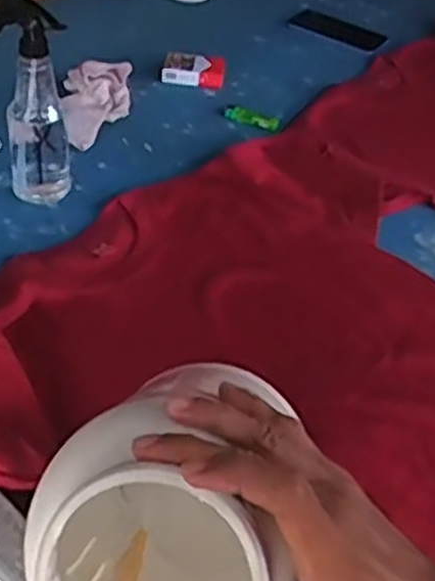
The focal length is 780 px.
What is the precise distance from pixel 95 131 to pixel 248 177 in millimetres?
226

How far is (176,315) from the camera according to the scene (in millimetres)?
773

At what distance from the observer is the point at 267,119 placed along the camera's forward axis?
42.25 inches

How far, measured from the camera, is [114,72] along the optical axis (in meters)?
1.064

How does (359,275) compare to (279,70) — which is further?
(279,70)

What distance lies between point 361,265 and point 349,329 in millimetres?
93

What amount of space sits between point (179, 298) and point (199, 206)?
152 millimetres

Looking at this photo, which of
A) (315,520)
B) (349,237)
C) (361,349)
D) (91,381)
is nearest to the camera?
(315,520)

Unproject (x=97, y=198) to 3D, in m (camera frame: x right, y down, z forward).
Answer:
(-0.145, -0.110, 0.930)

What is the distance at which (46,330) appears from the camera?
74.0 cm

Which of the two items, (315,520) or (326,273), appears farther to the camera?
(326,273)

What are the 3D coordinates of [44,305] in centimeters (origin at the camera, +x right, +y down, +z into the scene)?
(-17.0, 1.4, 76.9)

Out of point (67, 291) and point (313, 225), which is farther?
point (313, 225)

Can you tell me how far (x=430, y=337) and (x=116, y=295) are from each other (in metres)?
0.317

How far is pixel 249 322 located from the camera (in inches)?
30.60

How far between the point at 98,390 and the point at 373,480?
0.244 meters

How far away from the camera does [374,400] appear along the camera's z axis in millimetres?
741

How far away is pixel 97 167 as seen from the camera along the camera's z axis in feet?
3.161

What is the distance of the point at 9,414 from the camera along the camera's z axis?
2.078 ft

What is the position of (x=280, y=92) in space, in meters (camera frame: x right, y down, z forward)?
(0.094, -0.294, 1.136)

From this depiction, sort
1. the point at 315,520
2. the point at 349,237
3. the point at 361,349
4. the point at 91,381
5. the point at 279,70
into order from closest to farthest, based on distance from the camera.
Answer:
the point at 315,520, the point at 91,381, the point at 361,349, the point at 349,237, the point at 279,70

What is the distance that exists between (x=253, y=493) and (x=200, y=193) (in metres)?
0.604

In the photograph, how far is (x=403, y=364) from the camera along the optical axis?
774 millimetres
